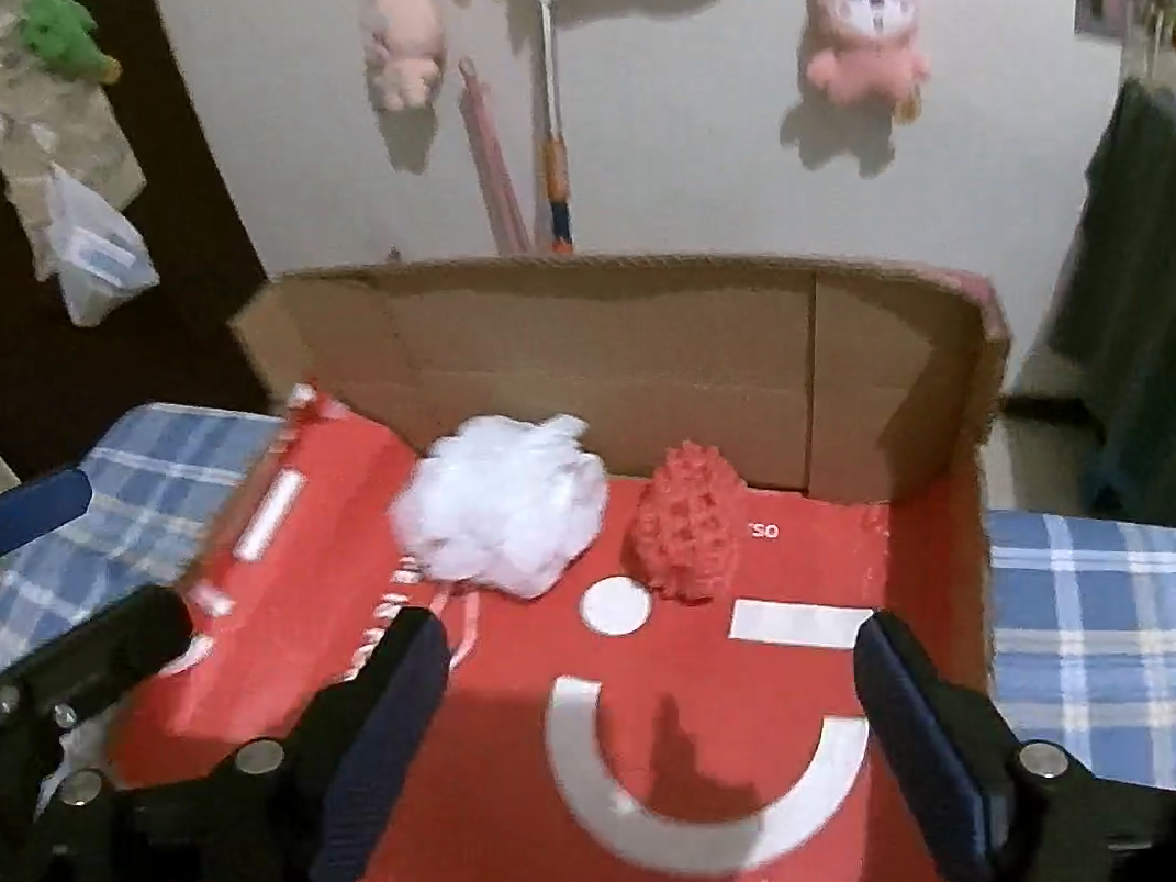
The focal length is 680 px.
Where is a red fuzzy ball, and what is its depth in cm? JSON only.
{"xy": [685, 537], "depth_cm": 27.6}
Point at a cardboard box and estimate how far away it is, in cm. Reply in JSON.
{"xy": [844, 383], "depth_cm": 28.7}
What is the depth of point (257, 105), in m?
1.17
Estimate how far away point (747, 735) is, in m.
0.27
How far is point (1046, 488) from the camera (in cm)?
113.2
